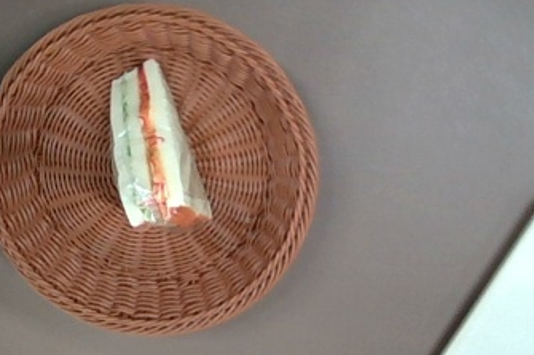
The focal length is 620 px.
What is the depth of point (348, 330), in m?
0.612
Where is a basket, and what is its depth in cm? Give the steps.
Position in the image: (43, 242)
Opposite edges: (149, 5), (149, 333)
Apparent size = 333 − 5 = 328 px
Real size ≈ 28.9 cm
Depth = focal length × real size ÷ apparent size = 620 × 28.9 ÷ 328 = 54.6 cm
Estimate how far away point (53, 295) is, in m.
0.563
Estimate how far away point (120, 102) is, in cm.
52.3
